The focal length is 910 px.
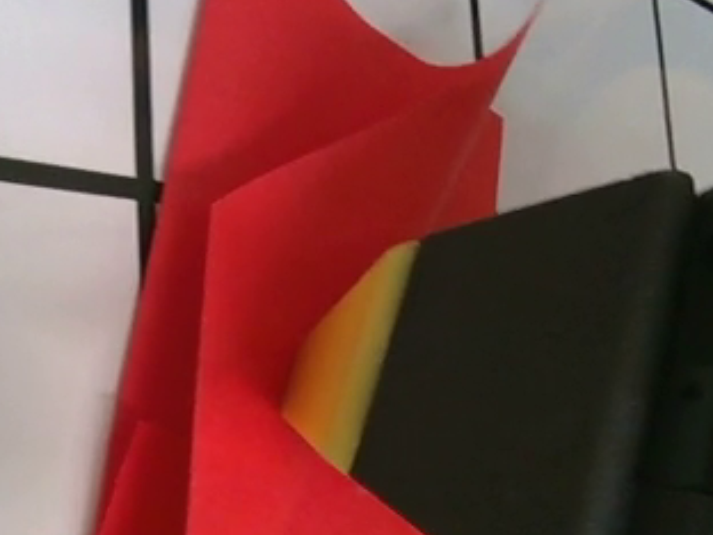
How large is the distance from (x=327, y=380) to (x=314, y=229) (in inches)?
1.69

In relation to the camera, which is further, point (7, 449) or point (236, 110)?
point (236, 110)

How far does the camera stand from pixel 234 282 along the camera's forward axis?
161 mm

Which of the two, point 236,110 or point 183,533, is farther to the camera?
point 236,110

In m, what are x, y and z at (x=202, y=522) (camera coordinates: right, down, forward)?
(-0.026, 0.043, 0.148)

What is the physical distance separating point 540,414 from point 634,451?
1.2 centimetres

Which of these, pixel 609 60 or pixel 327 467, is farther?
pixel 609 60

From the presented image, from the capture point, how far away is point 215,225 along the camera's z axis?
0.493 ft

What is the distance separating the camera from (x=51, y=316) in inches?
5.43

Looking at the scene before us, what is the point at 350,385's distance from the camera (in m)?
0.13

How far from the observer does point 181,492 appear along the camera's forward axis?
14.7 centimetres

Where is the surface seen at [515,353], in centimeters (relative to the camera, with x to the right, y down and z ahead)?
(2.1, 1.1, 12.0)

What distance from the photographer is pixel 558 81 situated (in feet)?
0.85

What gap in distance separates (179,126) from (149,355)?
0.04 m

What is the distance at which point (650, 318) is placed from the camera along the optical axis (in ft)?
0.38

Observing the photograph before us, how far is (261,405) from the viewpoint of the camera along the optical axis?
0.529 feet

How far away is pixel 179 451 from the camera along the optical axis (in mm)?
149

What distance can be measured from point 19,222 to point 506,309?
2.93 inches

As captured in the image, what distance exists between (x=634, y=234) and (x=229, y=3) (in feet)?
0.31

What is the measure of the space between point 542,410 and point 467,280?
0.076 feet

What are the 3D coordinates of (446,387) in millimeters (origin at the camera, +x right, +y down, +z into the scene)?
(12, 16, 123)

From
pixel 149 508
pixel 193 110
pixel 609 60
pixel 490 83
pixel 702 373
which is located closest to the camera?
pixel 702 373

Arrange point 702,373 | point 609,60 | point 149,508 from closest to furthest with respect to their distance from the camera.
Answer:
1. point 702,373
2. point 149,508
3. point 609,60
